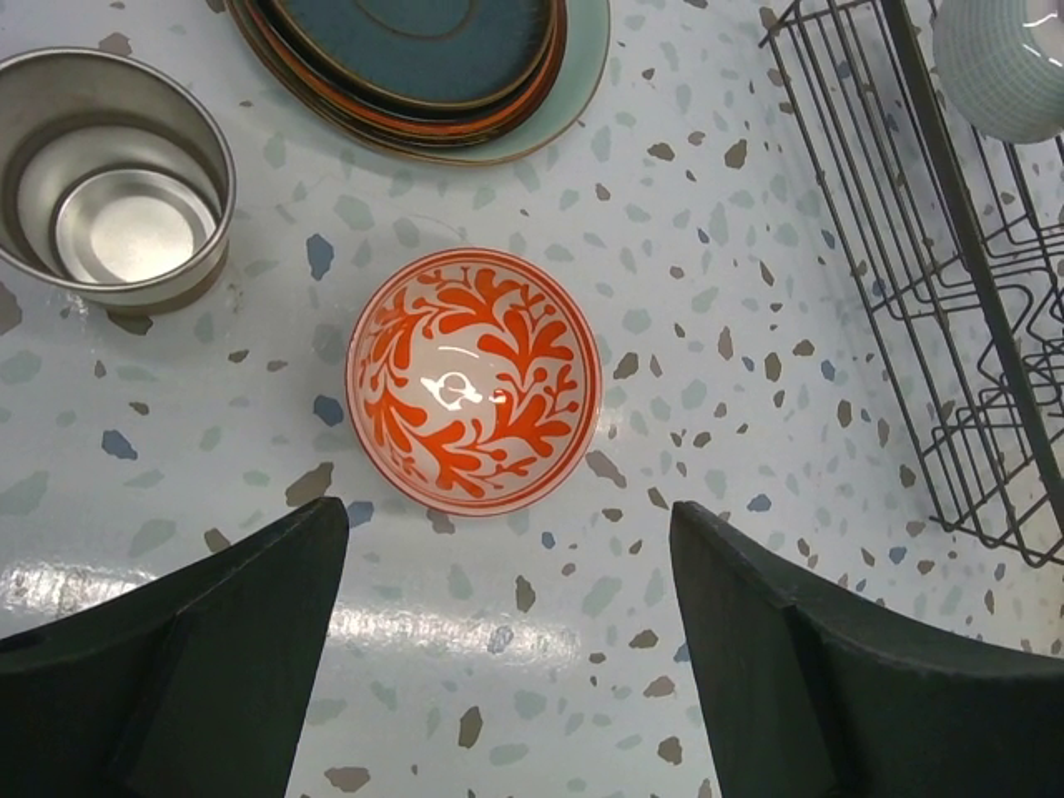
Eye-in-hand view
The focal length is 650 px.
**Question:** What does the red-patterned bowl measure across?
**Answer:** Roughly 4.4 inches.

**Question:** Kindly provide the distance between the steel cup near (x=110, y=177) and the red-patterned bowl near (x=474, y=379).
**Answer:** Roughly 7.1 inches.

